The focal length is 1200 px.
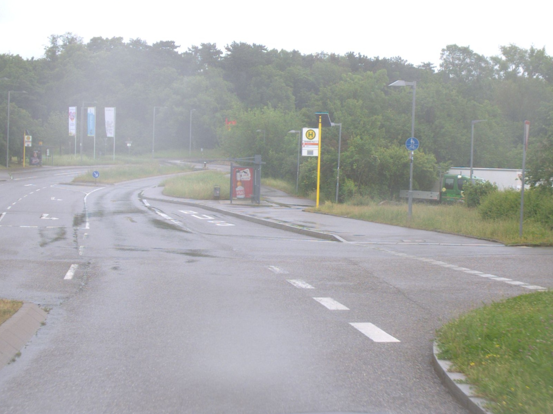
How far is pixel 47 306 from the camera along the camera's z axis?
1466 centimetres

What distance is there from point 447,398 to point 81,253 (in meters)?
17.2

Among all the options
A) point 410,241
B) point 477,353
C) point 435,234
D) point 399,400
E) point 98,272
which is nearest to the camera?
point 399,400

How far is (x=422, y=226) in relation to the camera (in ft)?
119

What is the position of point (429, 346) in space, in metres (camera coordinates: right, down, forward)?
(1.44, 1.30, 11.28)

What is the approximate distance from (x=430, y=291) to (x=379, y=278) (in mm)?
2165

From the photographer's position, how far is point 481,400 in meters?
7.82

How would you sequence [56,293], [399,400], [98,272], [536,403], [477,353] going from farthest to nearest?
1. [98,272]
2. [56,293]
3. [477,353]
4. [399,400]
5. [536,403]

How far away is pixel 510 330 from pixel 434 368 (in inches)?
38.5

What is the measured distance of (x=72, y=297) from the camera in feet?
51.3

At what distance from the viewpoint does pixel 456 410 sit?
26.4 ft

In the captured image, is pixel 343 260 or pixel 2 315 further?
pixel 343 260

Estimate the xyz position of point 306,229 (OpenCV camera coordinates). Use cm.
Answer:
(90, 69, 3605)

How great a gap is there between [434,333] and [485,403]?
446 cm

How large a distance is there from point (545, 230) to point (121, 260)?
465 inches

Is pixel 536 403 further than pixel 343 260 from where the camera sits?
No

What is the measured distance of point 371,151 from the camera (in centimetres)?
6762

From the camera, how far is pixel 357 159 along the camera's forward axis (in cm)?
6638

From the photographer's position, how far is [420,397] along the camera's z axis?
8546 mm

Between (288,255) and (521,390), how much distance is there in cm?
1683

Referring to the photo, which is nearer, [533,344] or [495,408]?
[495,408]

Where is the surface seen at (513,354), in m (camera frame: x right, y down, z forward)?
(1.83, 1.14, 9.29)

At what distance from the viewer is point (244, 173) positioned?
2713 inches
